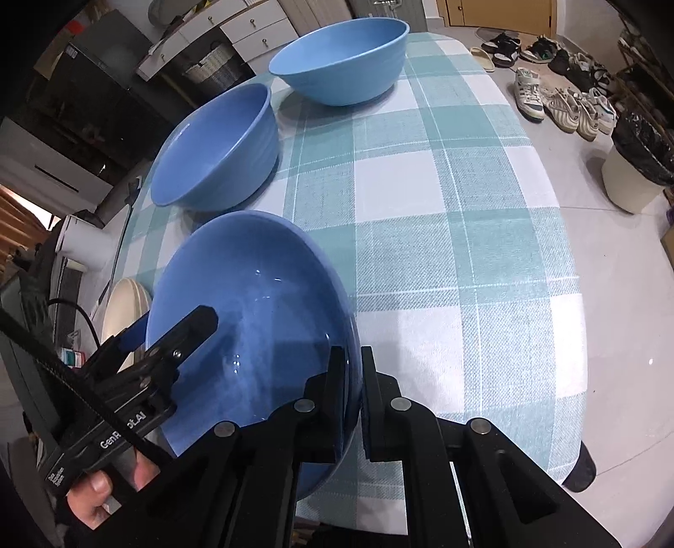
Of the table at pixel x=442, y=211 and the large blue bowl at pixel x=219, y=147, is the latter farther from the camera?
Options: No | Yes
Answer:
Yes
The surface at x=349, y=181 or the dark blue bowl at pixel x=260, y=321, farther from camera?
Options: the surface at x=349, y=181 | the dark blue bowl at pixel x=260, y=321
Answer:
the surface at x=349, y=181
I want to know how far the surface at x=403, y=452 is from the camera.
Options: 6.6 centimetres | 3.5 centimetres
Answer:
6.6 centimetres
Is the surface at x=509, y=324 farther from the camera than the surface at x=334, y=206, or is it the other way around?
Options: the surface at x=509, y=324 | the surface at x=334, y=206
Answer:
the surface at x=334, y=206
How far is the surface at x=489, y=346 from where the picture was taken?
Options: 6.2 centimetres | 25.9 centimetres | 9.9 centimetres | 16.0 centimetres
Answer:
16.0 centimetres
